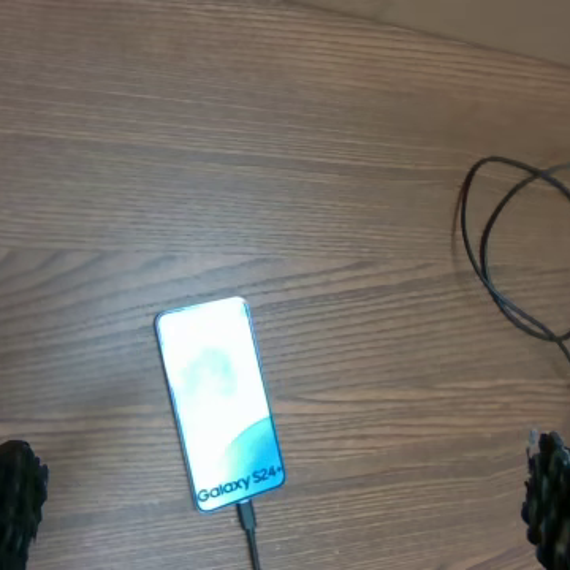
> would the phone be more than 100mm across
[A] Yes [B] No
B
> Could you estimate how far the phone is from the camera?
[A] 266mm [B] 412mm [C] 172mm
B
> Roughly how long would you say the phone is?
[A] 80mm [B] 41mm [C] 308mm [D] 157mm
D
